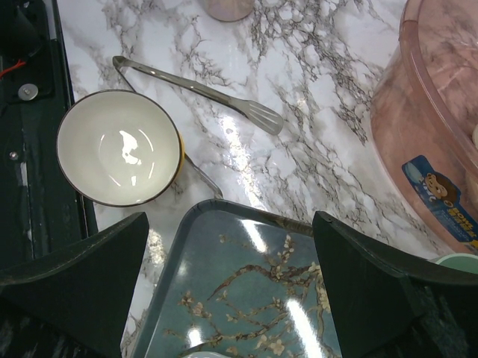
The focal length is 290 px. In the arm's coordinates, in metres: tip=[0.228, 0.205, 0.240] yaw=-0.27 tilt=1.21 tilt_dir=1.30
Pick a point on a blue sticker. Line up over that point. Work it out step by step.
Blue sticker: pixel (440, 195)
Where the gripper would land: (235, 256)
Error right in the image ≈ 0.217 m
Error up in the image ≈ 0.053 m
Image right, in the arm's axes = (cos(yaw), sin(yaw)) = (cos(-0.27), sin(-0.27)) = (0.964, -0.267)
Image up, in the arm's axes = (-sin(yaw), cos(yaw)) = (0.267, 0.964)
Move = error right × image right + error up × image up = 0.217 × (0.964, -0.267) + 0.053 × (0.267, 0.964) = (0.223, -0.007) m
Target = tip + move = (0.228, 0.205) + (0.223, -0.007) = (0.451, 0.198) m
Distance to move = √(0.223² + (-0.007)²) = 0.223 m
Lined up before moving (within 0.02 m)? 0.223 ≥ 0.02, so no
